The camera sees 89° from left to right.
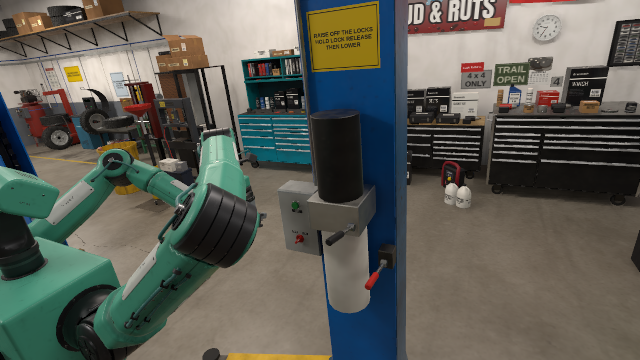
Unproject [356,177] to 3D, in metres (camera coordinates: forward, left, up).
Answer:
(1.135, -0.126, 0.009)

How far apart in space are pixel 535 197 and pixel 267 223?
3299 mm

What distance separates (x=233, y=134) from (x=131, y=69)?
8.622m

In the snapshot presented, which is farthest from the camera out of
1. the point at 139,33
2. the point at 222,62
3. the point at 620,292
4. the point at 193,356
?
the point at 139,33

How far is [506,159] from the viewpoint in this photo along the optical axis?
3.921 metres

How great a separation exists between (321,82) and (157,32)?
7.199 m

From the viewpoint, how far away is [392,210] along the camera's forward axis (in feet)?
4.208

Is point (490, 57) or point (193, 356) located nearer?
point (193, 356)

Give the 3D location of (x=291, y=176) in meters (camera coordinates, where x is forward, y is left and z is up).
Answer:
(5.462, 0.475, 0.058)

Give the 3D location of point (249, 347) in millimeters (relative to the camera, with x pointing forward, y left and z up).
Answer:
(2341, 504, -1197)

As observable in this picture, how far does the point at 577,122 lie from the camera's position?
11.429ft

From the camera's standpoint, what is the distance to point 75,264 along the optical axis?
720 millimetres

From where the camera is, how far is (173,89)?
5.829m

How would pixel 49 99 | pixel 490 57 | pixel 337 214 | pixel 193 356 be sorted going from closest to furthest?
pixel 337 214 < pixel 193 356 < pixel 490 57 < pixel 49 99

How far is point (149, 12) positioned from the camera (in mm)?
6623

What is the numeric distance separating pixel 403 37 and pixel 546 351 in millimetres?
2193

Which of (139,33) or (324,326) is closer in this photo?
(324,326)

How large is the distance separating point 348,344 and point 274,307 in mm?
1144

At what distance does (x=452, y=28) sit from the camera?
4622 mm

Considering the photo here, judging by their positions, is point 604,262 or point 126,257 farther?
point 126,257

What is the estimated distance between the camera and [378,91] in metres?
1.133

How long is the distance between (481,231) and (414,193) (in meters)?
1.135

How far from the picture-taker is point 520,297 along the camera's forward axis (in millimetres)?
2541
